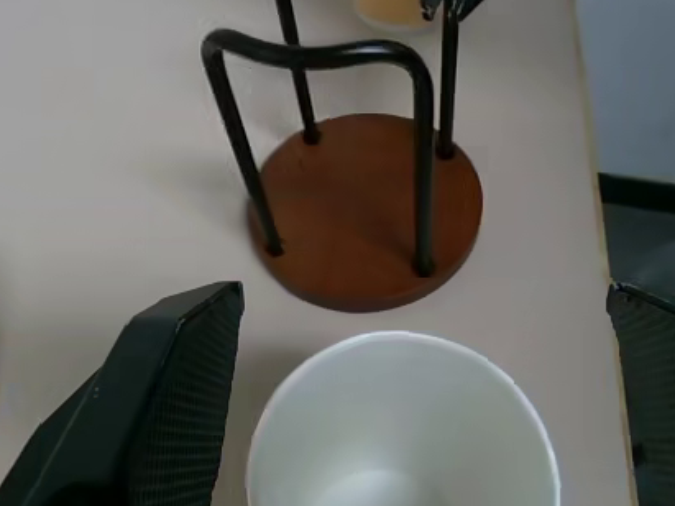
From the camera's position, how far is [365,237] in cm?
28.4

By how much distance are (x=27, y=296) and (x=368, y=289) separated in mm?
142

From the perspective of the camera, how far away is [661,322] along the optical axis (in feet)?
0.283

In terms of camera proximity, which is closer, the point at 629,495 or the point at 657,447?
the point at 657,447

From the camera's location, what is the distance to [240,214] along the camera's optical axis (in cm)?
29.7

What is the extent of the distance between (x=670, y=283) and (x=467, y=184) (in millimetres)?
247

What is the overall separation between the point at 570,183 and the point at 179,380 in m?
0.280

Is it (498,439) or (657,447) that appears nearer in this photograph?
(657,447)

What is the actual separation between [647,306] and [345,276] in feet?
0.612

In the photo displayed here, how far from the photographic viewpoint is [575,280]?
28.5cm

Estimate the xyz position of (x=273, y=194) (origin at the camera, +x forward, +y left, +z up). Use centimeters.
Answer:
(29.7, 2.9, 2.7)

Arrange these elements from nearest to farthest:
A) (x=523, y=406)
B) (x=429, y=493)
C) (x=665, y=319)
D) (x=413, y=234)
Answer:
(x=665, y=319) < (x=523, y=406) < (x=429, y=493) < (x=413, y=234)

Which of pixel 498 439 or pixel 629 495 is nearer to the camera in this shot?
pixel 498 439

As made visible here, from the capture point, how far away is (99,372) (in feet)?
0.233

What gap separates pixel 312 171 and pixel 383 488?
5.80 inches

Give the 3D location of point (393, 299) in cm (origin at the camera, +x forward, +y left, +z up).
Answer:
(26.9, -2.3, -1.9)

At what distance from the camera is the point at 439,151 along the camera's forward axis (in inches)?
12.05

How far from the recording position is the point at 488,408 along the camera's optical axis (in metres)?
0.176

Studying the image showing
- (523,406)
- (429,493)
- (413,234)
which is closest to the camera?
(523,406)

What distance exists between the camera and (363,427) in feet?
0.663

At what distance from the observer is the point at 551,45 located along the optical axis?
1.226 ft

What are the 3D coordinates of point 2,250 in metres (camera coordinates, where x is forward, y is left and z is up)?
(0.284, 0.146, 0.001)

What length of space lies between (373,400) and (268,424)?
0.134 feet
